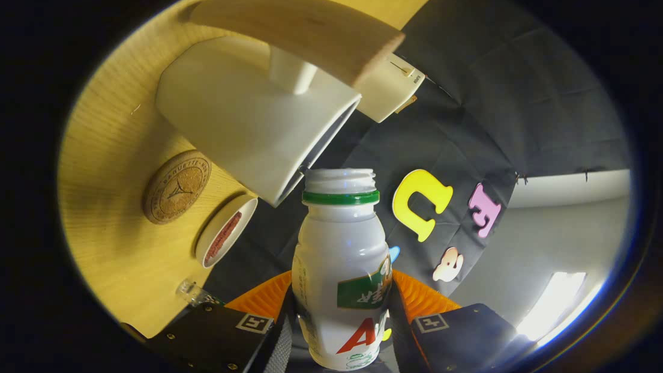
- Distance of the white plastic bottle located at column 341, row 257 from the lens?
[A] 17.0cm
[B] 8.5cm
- [B] 8.5cm
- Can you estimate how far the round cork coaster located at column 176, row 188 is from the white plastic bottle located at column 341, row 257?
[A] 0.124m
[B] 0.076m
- [A] 0.124m
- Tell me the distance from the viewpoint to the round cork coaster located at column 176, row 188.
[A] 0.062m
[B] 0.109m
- [B] 0.109m
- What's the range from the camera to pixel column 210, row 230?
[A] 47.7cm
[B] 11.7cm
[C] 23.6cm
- [C] 23.6cm
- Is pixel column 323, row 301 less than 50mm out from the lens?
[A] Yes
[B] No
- [B] No
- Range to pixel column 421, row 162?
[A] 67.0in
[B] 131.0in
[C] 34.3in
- [C] 34.3in
